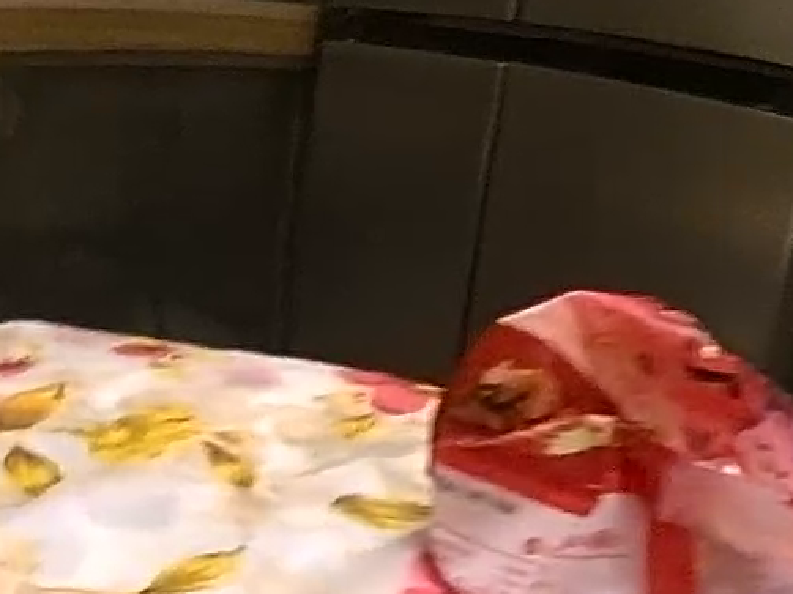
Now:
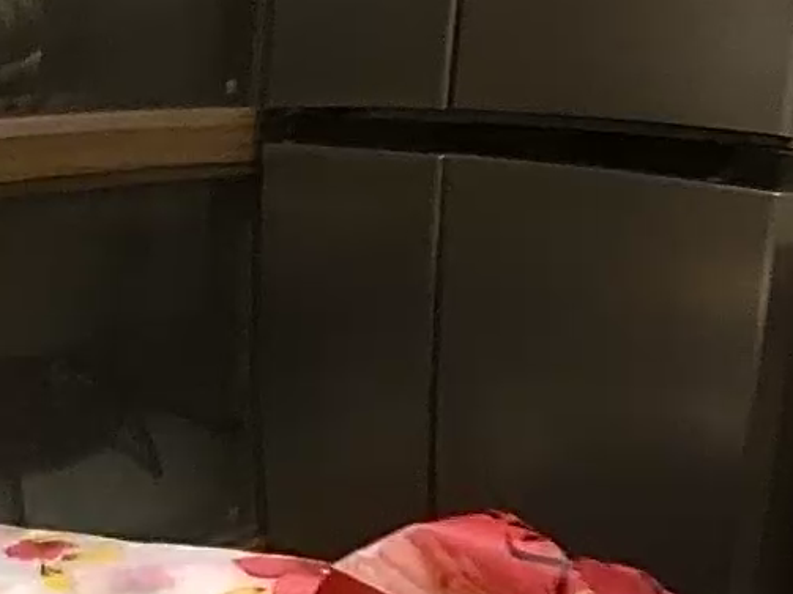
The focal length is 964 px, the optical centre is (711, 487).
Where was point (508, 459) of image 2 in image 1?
hidden
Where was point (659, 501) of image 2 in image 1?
hidden
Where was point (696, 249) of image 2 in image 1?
[737, 169]
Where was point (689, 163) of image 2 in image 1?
[739, 90]
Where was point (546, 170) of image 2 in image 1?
[603, 86]
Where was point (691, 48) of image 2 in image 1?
out of view
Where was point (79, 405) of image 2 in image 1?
[119, 273]
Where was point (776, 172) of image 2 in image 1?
out of view
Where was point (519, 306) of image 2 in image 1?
[564, 208]
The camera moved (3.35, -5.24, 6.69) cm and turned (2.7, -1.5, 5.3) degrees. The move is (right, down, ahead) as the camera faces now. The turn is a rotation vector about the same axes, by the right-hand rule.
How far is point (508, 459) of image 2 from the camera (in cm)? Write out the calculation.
Same point in image 1: hidden, so can't triangulate
Estimated depth ≈ 91.8 cm
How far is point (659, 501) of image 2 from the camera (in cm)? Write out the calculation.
Same point in image 1: hidden, so can't triangulate
Estimated depth ≈ 84.2 cm
